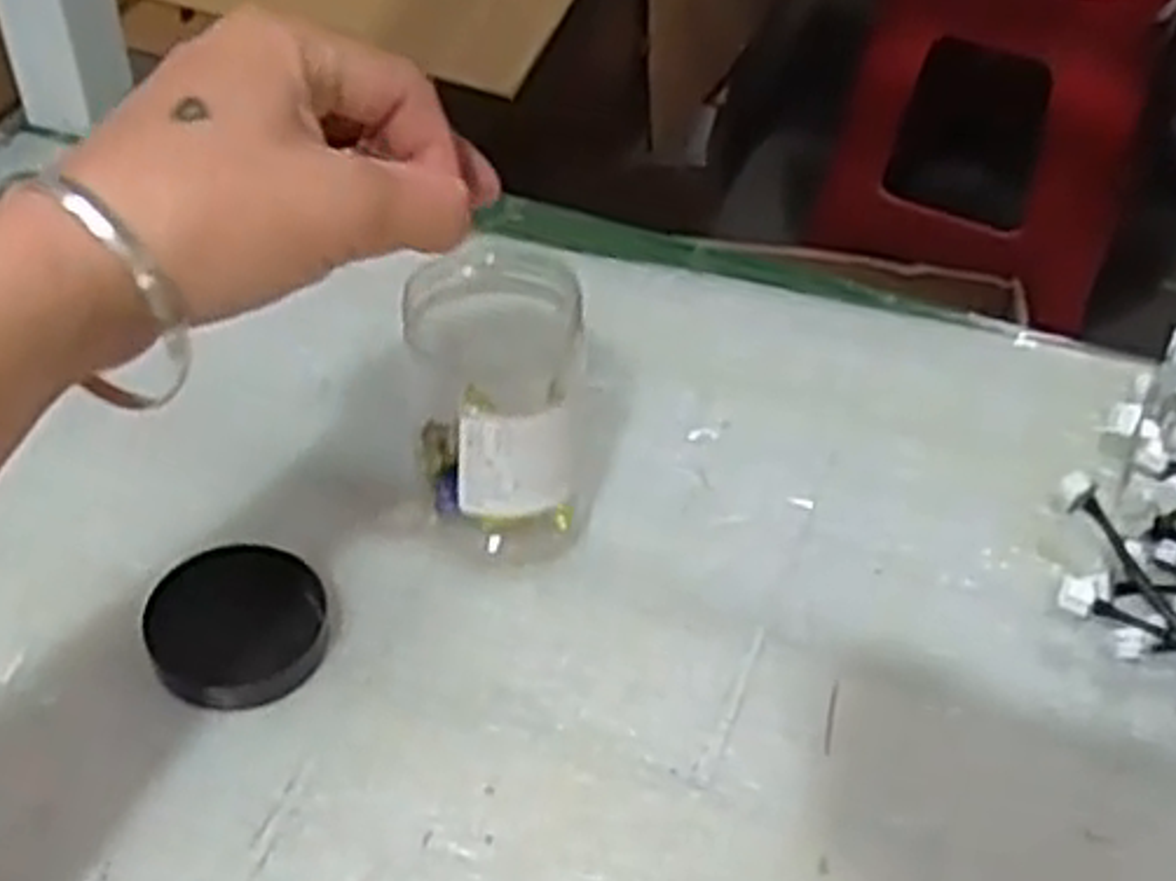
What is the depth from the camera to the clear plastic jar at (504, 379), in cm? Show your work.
Edge pixels: (491, 236), (491, 556)
Real size parallel to the image plane ≈ 10.7 cm
Size in the image = 556 − 236 = 320 px
Focal length ≈ 1400 px
Depth = focal length × real size ÷ size in the image = 1400 × 10.7 ÷ 320 = 46.8 cm
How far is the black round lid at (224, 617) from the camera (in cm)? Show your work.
Edge pixels: (141, 627), (330, 627)
Real size parallel to the image plane ≈ 6.2 cm
Size in the image = 330 − 141 = 189 px
Depth = focal length × real size ÷ size in the image = 1400 × 6.2 ÷ 189 = 45.9 cm
